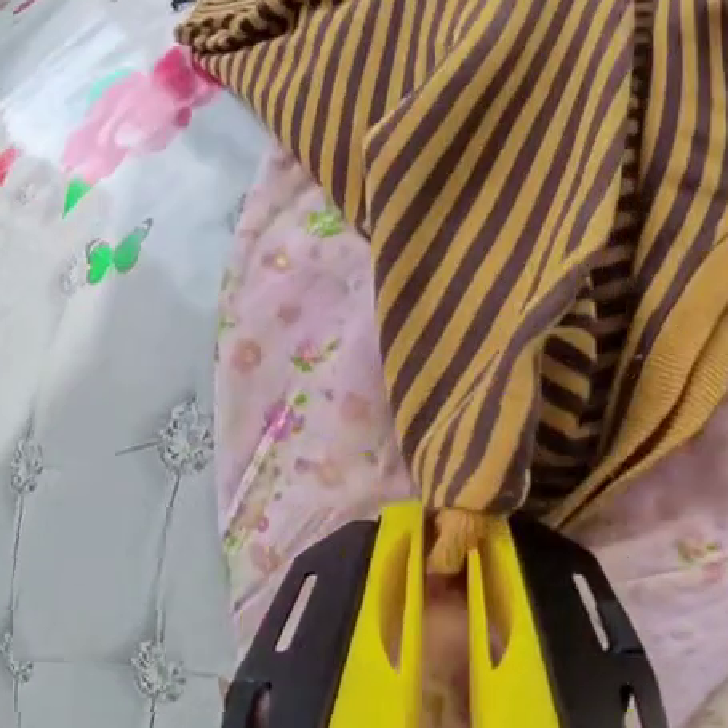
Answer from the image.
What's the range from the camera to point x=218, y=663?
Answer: 18 centimeters
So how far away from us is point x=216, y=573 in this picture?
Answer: 19 centimeters
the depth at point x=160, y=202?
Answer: 27 centimeters
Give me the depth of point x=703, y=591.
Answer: 13 centimeters
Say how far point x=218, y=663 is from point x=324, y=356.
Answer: 15 centimeters
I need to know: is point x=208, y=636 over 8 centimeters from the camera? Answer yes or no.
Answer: yes
